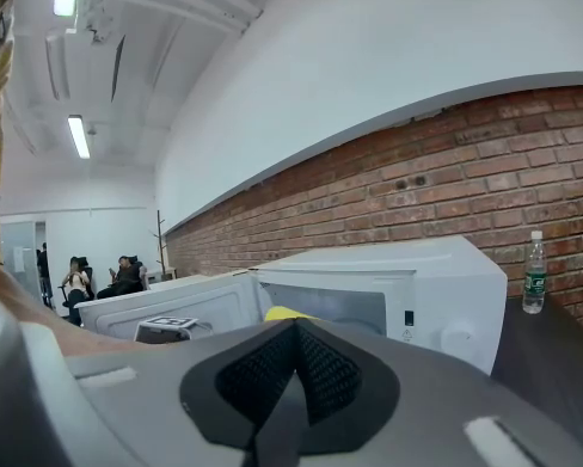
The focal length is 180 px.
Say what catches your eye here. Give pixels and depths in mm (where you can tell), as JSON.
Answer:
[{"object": "microwave", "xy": [431, 287], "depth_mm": 162}, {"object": "corn", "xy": [282, 314]}]

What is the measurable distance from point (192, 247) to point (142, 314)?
2155 mm

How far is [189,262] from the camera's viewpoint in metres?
2.348

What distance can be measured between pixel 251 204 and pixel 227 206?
343 millimetres

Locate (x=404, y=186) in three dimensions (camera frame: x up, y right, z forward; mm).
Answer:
(172, 416, 584)

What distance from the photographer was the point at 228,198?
4.672 ft

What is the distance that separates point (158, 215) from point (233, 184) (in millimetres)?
2089

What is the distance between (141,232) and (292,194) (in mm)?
4166

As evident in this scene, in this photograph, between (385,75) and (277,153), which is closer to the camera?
(385,75)

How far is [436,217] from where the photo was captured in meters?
0.519

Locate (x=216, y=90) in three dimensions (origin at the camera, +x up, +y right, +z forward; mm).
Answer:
(1236, -662, 1257)

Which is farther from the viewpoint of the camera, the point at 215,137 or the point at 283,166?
the point at 215,137

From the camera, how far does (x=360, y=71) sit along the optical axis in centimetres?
50.6

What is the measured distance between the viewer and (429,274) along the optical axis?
0.166m

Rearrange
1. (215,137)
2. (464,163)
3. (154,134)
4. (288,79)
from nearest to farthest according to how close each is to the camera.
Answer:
(464,163) → (288,79) → (215,137) → (154,134)

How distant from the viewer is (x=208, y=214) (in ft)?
5.655

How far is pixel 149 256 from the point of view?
3.477 metres

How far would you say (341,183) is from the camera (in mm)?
758
